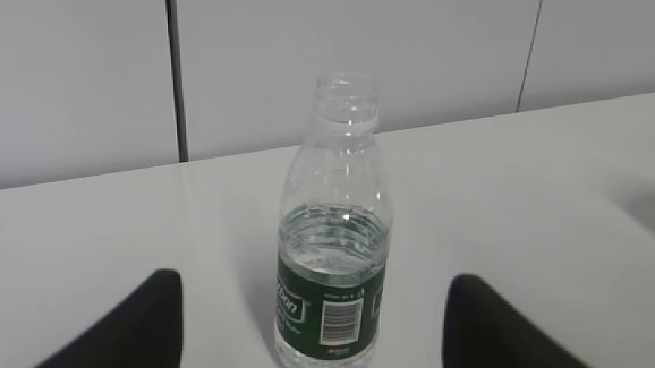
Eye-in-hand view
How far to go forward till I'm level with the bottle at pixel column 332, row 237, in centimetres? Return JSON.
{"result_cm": 13.7}
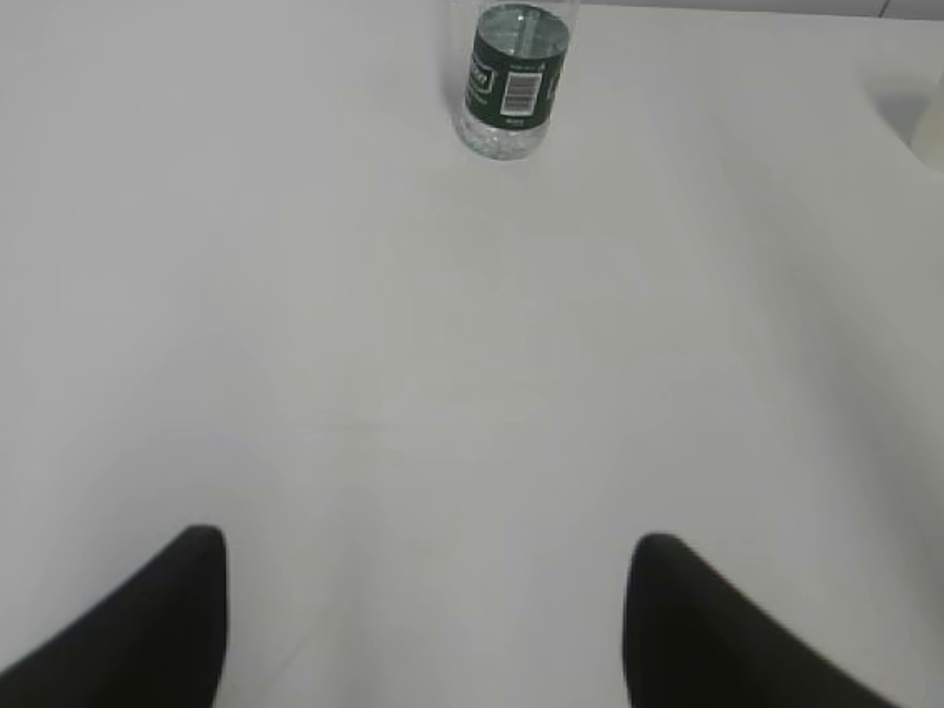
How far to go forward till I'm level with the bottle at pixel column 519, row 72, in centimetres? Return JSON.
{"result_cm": 42.2}
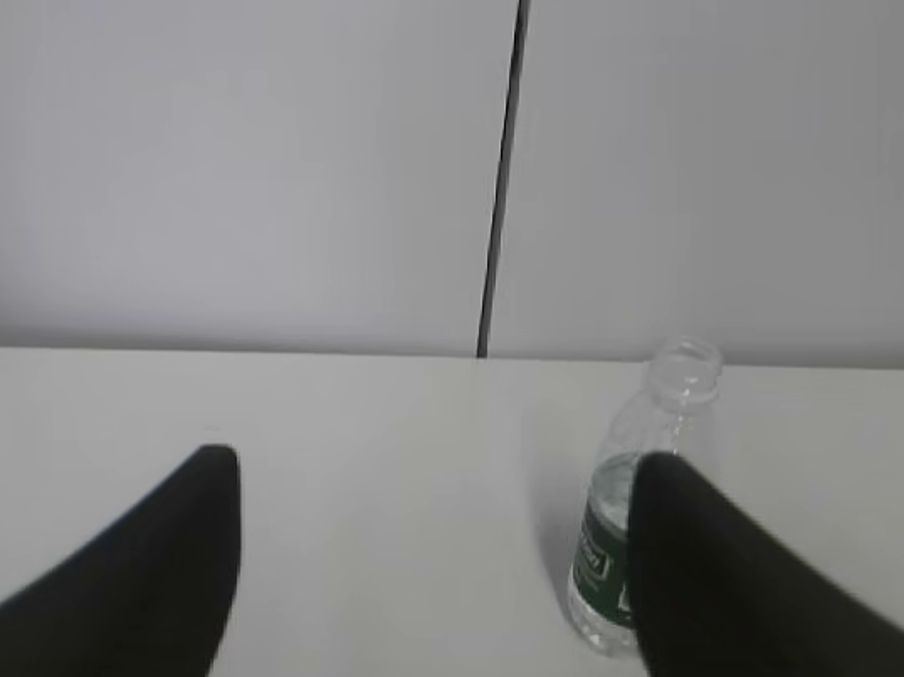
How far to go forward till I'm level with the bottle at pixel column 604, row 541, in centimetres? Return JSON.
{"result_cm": 22.3}
